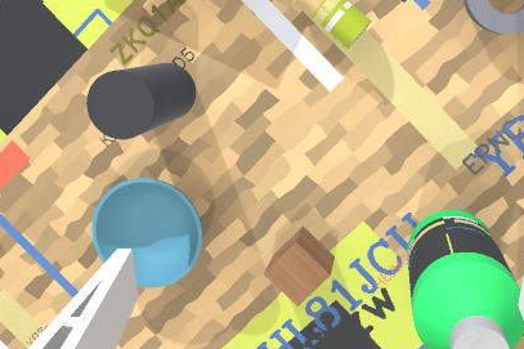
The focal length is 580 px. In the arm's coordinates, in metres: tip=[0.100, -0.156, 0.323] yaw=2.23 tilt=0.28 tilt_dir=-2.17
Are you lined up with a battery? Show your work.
Battery: pixel (332, 12)
Spot straight below the gripper: (366, 115)
Offset right in the image ~ -0.025 m
Offset up in the image ~ 0.075 m
Image right, in the arm's axes = (cos(yaw), sin(yaw)) = (cos(2.23), sin(2.23)) = (-0.612, 0.790)
Image up, in the arm's axes = (-sin(yaw), cos(yaw)) = (-0.790, -0.612)
Move = offset right * image right + offset up * image up = -0.025 * (-0.612, 0.790) + 0.075 * (-0.790, -0.612) = (-0.044, -0.066) m
Target = tip + move = (0.100, -0.156) + (-0.044, -0.066) = (0.056, -0.222) m
Distance to move = sqrt((-0.044)**2 + (-0.066)**2) = 0.079 m
Lined up (within 0.02 m)? 0.079 >= 0.02, so no
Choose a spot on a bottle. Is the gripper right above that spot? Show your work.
Bottle: pixel (464, 294)
Spot straight below the gripper: (366, 115)
Offset right in the image ~ 0.061 m
Offset up in the image ~ -0.083 m
Image right, in the arm's axes = (cos(yaw), sin(yaw)) = (cos(2.23), sin(2.23)) = (-0.612, 0.790)
Image up, in the arm's axes = (-sin(yaw), cos(yaw)) = (-0.790, -0.612)
Move = offset right * image right + offset up * image up = 0.061 * (-0.612, 0.790) + (-0.083) * (-0.790, -0.612) = (0.028, 0.099) m
Target = tip + move = (0.100, -0.156) + (0.028, 0.099) = (0.128, -0.057) m
Distance to move = sqrt(0.028**2 + 0.099**2) = 0.103 m
Lined up (within 0.02 m)? 0.103 >= 0.02, so no
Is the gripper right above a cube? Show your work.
Cube: pixel (300, 265)
Spot straight below the gripper: (366, 115)
Offset right in the image ~ -0.043 m
Offset up in the image ~ -0.106 m
Image right, in the arm's axes = (cos(yaw), sin(yaw)) = (cos(2.23), sin(2.23)) = (-0.612, 0.790)
Image up, in the arm's axes = (-sin(yaw), cos(yaw)) = (-0.790, -0.612)
Move = offset right * image right + offset up * image up = -0.043 * (-0.612, 0.790) + (-0.106) * (-0.790, -0.612) = (0.110, 0.031) m
Target = tip + move = (0.100, -0.156) + (0.110, 0.031) = (0.210, -0.125) m
Distance to move = sqrt(0.110**2 + 0.031**2) = 0.114 m
Lined up (within 0.02 m)? 0.114 >= 0.02, so no
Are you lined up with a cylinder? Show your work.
Cylinder: pixel (139, 99)
Spot straight below the gripper: (366, 115)
Offset right in the image ~ -0.140 m
Offset up in the image ~ 0.017 m
Image right, in the arm's axes = (cos(yaw), sin(yaw)) = (cos(2.23), sin(2.23)) = (-0.612, 0.790)
Image up, in the arm's axes = (-sin(yaw), cos(yaw)) = (-0.790, -0.612)
Move = offset right * image right + offset up * image up = -0.140 * (-0.612, 0.790) + 0.017 * (-0.790, -0.612) = (0.072, -0.121) m
Target = tip + move = (0.100, -0.156) + (0.072, -0.121) = (0.172, -0.277) m
Distance to move = sqrt(0.072**2 + (-0.121)**2) = 0.141 m
Lined up (within 0.02 m)? 0.141 >= 0.02, so no
